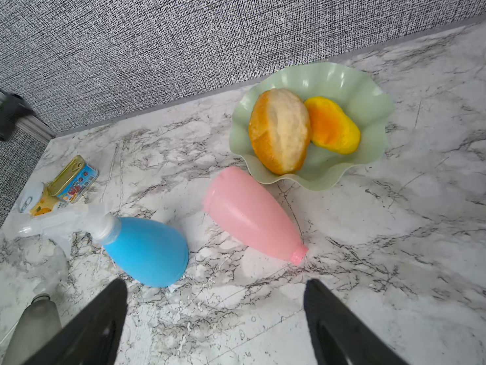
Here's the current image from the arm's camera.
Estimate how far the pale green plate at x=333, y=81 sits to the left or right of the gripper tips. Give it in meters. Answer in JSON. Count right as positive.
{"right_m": 0.188}
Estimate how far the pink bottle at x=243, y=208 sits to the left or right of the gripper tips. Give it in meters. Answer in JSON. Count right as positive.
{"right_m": 0.032}
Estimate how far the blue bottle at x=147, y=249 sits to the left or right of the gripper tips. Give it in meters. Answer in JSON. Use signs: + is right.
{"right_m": -0.093}
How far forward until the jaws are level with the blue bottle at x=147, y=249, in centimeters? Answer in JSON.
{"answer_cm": 14.9}
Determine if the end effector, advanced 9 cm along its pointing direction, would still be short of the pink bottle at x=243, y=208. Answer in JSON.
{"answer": true}
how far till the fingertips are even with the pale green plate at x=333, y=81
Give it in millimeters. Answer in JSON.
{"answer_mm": 322}
